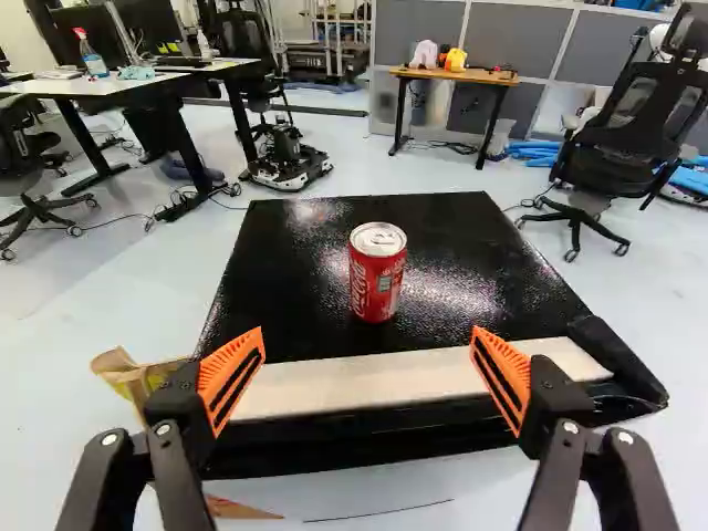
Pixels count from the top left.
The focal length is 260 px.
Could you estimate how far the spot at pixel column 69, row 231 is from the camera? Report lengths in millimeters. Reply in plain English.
Seen from the camera, the spot at pixel column 69, row 231 lies at a depth of 1667 mm.
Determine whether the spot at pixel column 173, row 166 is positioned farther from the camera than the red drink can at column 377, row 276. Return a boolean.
True
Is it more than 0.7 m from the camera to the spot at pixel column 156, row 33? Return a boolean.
True
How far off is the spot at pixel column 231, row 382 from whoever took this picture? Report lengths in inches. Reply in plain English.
The spot at pixel column 231, row 382 sits 5.6 in from the camera.
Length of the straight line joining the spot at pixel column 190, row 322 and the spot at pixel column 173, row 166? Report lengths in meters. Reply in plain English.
The spot at pixel column 190, row 322 and the spot at pixel column 173, row 166 sit about 1.902 m from each other.
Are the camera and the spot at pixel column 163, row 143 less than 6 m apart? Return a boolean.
True
